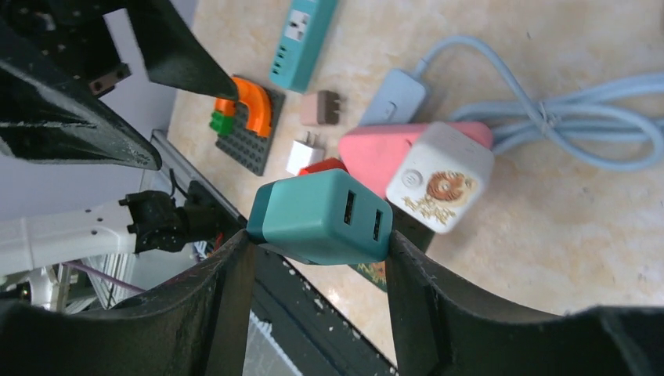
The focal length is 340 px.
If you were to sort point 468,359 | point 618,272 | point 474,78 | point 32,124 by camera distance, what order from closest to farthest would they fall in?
point 468,359 < point 32,124 < point 618,272 < point 474,78

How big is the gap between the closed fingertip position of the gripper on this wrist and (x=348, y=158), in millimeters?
188

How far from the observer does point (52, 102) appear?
0.530ft

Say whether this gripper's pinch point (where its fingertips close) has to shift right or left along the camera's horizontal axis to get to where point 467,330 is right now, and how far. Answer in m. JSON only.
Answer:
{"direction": "right", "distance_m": 0.028}

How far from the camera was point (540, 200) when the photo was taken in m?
0.291

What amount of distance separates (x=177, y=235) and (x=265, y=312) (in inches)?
7.04

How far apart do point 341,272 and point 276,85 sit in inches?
11.21

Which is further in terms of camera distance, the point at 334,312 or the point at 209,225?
the point at 209,225

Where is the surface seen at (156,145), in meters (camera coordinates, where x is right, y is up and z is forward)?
(-0.392, 0.100, 0.749)

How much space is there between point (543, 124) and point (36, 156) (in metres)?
0.336

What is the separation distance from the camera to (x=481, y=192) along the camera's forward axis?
22.2cm

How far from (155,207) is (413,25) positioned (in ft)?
1.391

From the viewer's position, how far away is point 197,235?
1.817 feet

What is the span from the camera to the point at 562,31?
27.8 centimetres

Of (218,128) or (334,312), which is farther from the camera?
(218,128)

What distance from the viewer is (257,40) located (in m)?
0.525

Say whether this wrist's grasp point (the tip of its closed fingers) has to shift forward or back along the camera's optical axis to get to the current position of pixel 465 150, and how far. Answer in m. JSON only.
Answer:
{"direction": "forward", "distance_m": 0.091}

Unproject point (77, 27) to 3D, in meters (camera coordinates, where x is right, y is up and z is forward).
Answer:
(-0.157, 0.100, 0.206)

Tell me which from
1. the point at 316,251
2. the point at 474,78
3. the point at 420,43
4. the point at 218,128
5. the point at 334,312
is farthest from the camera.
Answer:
the point at 218,128

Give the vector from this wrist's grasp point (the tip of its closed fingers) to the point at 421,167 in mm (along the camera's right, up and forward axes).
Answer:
(66, 36, 85)

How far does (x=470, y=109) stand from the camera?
0.306 metres

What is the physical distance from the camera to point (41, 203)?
670mm

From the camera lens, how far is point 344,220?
115 mm

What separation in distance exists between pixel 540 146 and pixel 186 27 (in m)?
0.293

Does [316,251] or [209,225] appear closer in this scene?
[316,251]

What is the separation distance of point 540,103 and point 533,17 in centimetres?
8.8

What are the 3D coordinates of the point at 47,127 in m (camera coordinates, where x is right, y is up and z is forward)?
(-0.149, 0.033, 0.175)
